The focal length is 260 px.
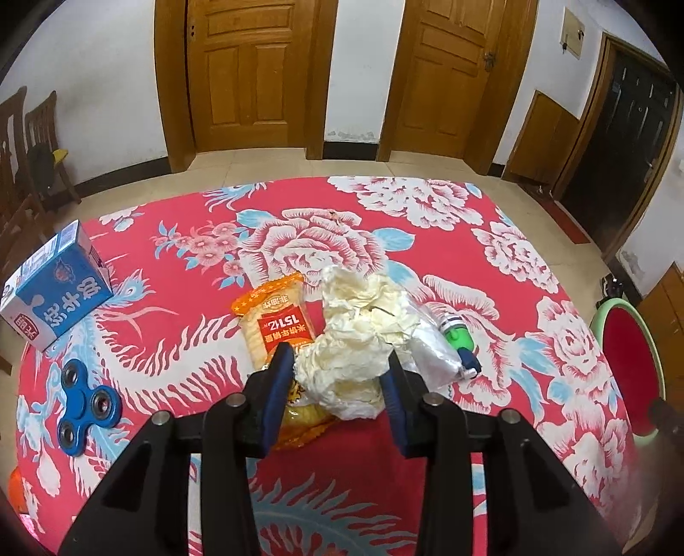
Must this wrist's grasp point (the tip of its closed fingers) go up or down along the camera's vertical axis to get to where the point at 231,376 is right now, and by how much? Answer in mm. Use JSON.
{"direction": "down", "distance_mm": 20}

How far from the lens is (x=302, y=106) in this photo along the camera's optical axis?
4.535 ft

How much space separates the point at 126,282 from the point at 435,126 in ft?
6.919

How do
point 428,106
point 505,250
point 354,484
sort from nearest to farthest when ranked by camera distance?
point 354,484, point 505,250, point 428,106

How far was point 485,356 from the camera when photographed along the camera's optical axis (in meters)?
0.160

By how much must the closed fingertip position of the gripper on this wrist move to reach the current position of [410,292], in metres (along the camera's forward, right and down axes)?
(0.061, 0.053, -0.028)

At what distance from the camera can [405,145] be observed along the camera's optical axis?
1.745m

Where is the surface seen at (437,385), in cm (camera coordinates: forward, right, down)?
(12.9, 5.4, 5.6)

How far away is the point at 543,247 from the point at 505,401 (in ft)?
5.392

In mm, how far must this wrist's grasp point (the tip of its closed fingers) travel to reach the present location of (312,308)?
51

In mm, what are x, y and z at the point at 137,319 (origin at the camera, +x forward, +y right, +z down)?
(150, -148, 27)

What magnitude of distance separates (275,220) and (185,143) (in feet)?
5.539

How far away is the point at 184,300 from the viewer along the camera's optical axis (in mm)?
167

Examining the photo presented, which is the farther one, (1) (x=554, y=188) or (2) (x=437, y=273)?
(1) (x=554, y=188)

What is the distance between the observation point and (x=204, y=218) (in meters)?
0.226

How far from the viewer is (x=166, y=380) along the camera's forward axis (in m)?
0.128

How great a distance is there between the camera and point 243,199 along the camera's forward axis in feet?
0.817

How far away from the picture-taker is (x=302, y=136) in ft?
5.089

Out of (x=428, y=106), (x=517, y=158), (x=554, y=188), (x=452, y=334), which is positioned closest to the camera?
(x=452, y=334)

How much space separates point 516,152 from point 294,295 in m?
2.325

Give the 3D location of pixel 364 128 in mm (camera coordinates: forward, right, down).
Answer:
(1413, 159, -944)

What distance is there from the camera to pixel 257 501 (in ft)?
0.309

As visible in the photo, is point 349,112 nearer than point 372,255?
No

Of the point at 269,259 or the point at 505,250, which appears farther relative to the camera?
the point at 505,250

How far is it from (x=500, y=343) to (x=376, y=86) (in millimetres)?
1559

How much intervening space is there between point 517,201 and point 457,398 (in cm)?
205.7

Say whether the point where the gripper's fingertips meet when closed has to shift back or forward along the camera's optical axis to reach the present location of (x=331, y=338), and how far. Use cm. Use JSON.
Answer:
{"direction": "back", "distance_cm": 2.4}
